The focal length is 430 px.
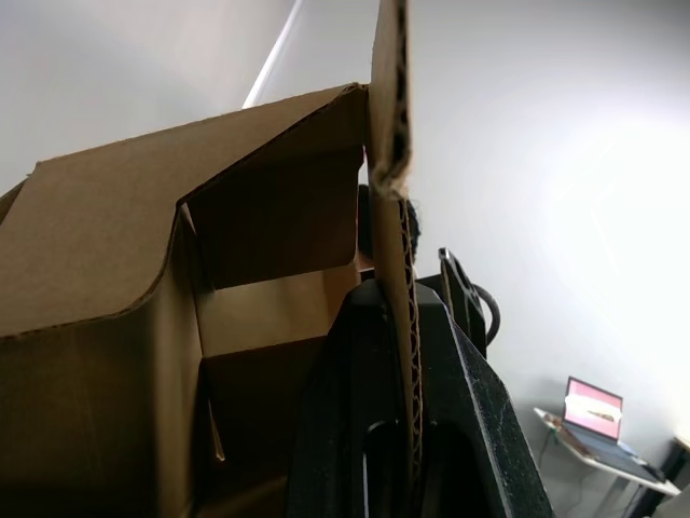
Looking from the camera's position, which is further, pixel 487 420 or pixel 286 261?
pixel 286 261

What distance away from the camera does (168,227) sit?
69 millimetres

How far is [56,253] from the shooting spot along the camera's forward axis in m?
0.07

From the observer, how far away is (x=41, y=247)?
2.92 inches

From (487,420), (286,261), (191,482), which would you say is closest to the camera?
(487,420)

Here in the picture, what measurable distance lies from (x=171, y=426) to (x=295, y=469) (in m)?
0.04

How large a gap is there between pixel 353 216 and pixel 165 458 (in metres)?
0.07

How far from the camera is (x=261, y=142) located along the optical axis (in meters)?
0.07

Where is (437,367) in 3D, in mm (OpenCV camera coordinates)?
(14, 17, 66)

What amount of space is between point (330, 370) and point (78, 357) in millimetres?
45

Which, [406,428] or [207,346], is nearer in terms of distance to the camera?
[406,428]

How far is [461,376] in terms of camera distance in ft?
0.21

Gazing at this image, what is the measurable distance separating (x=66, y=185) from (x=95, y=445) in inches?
1.98

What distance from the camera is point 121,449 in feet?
0.26

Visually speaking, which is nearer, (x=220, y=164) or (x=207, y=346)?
(x=220, y=164)

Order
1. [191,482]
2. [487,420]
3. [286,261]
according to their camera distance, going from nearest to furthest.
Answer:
[487,420] → [191,482] → [286,261]

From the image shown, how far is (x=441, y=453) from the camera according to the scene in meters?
0.06

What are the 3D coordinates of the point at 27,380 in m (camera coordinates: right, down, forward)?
(-0.058, 0.022, 0.076)

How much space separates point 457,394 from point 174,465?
0.06 m

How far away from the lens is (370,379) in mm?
66

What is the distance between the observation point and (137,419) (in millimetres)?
77

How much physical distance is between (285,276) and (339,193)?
34 millimetres

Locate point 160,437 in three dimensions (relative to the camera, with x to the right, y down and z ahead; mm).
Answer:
(-35, 34, 78)
